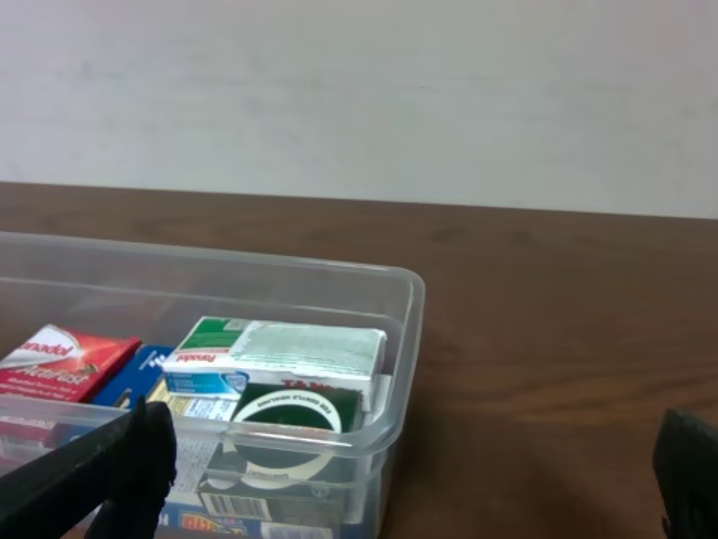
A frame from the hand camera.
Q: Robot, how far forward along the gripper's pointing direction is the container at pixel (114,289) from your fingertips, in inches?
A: 8.1
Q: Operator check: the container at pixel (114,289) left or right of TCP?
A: left
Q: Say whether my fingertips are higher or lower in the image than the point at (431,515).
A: higher
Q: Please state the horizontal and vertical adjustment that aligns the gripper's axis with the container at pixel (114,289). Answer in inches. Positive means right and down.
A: (-7.8, 2.9)
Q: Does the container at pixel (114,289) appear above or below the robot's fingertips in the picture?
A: above
